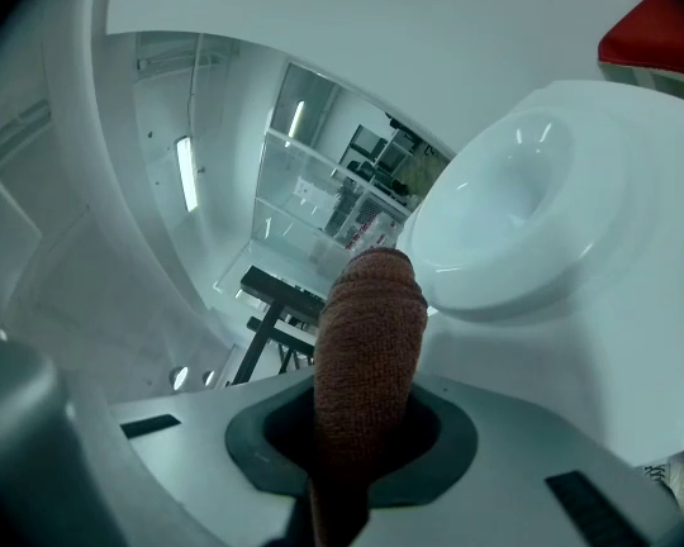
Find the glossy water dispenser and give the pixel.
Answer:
(517,196)

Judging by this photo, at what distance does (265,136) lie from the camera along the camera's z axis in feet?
7.181

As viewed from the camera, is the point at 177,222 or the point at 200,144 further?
the point at 177,222

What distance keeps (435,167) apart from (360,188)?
1.302 meters

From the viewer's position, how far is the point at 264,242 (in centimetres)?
417.4

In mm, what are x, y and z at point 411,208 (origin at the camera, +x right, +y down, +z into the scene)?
(1003, -957, 2606)

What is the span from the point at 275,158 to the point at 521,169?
3.103 m

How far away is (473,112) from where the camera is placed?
0.240 meters

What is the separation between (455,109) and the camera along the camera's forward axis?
25.1cm

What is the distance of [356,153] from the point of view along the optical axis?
5208 mm

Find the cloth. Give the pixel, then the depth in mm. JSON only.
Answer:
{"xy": [370, 323], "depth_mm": 69}

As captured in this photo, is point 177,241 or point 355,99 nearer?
point 177,241

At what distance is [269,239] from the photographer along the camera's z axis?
13.224 ft

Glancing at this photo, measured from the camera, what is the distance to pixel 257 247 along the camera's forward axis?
416.9 cm

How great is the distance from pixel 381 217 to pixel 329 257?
64.26 inches

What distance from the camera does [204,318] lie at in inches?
121.75

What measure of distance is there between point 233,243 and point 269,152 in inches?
91.87

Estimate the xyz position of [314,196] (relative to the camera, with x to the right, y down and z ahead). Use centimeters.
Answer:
(-43.2, -118.9, 284.7)

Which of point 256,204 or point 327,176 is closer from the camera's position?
point 327,176
